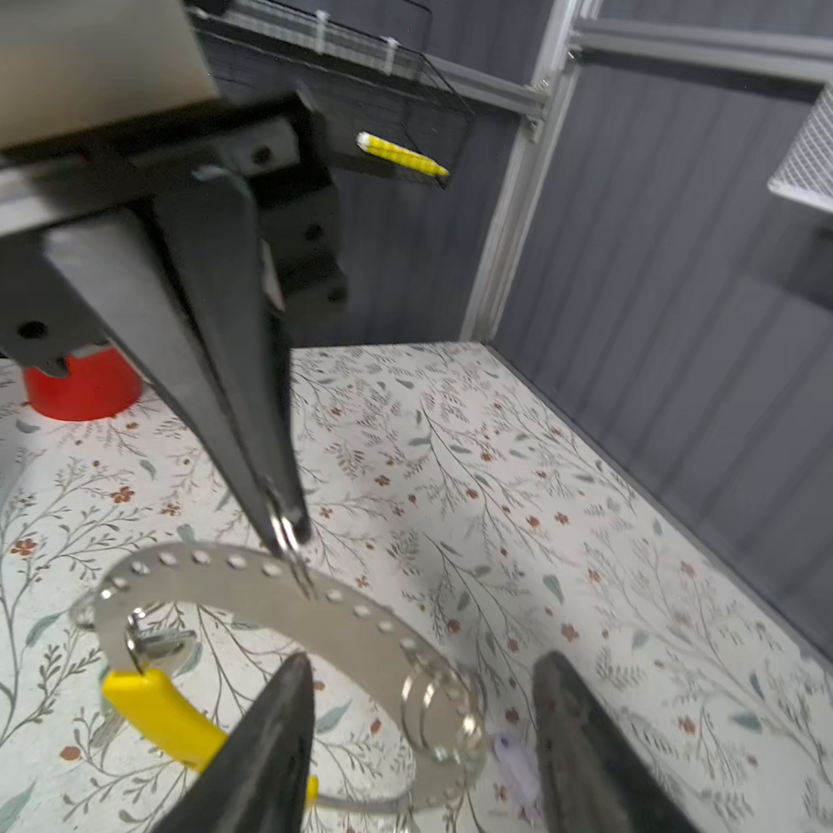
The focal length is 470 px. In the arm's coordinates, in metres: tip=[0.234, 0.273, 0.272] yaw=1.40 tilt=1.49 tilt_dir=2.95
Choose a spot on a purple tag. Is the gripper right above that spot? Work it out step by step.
Purple tag: pixel (520, 775)
Where the gripper would land: below the image
Error right in the image ≈ 0.138 m
Error up in the image ≈ 0.103 m
Image right, in the arm's axes = (cos(yaw), sin(yaw)) = (cos(1.40), sin(1.40)) = (0.170, 0.985)
Image up, in the arm's axes = (-sin(yaw), cos(yaw)) = (-0.985, 0.170)
Move = error right × image right + error up × image up = 0.138 × (0.170, 0.985) + 0.103 × (-0.985, 0.170) = (-0.078, 0.153) m
Target = tip + move = (0.234, 0.273) + (-0.078, 0.153) = (0.156, 0.426) m
Length of the move = √((-0.078)² + 0.153²) = 0.172 m
Lined up (within 0.02 m)? 0.172 ≥ 0.02, so no
